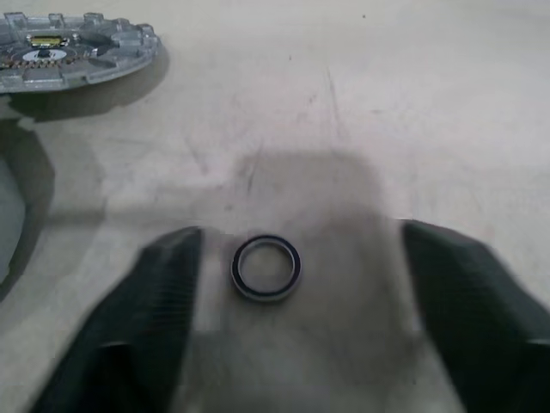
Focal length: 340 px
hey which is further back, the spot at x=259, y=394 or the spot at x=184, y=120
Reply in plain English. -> It would be the spot at x=184, y=120.
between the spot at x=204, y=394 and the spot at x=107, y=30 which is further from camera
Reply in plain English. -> the spot at x=107, y=30
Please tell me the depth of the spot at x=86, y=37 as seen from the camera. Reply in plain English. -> The camera is 15.5 centimeters from the spot at x=86, y=37.
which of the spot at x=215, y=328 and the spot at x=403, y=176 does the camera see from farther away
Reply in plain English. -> It's the spot at x=403, y=176.
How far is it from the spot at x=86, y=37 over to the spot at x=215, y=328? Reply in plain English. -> About 14.7 centimeters.
